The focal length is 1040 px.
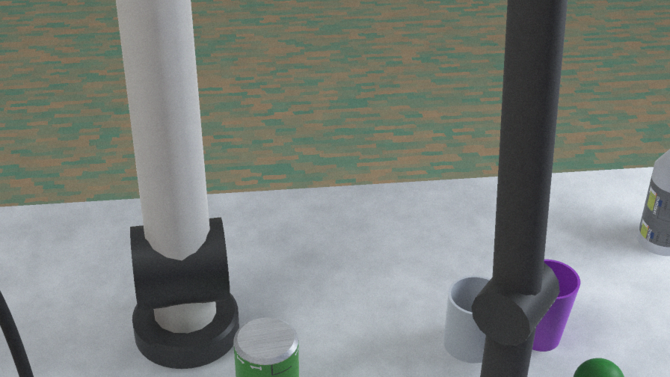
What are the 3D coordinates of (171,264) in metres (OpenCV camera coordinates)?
(-0.176, 0.082, 1.119)

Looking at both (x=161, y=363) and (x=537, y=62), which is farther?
(x=161, y=363)

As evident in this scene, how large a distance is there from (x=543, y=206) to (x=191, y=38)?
37.6 centimetres

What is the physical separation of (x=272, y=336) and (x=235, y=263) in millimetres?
287

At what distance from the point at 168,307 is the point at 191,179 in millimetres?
167

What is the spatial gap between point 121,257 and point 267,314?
21.8 cm

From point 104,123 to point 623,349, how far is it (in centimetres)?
185.5

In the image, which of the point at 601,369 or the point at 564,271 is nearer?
the point at 601,369

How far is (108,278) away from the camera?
130.5 centimetres

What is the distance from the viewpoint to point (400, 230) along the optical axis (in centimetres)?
138.8

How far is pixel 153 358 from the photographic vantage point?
118.2 cm

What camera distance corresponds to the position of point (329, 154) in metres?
2.664

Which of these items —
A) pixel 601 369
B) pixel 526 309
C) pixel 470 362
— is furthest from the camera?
pixel 470 362

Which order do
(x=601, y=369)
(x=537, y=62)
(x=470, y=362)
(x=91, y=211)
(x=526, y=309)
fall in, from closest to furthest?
1. (x=537, y=62)
2. (x=526, y=309)
3. (x=601, y=369)
4. (x=470, y=362)
5. (x=91, y=211)

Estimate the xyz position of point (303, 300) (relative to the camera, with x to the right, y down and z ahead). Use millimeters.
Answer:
(-39, 137, 1278)

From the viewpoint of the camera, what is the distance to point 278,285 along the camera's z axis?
4.262 ft

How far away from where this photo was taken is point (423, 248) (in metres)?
1.359

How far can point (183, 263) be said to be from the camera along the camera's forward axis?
1121mm

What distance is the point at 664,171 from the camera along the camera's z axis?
1.293m

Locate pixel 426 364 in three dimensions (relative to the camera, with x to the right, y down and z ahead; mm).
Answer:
(105, 202, 1194)

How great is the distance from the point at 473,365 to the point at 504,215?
31.3 cm

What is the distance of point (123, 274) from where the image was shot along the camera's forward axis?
51.67 inches
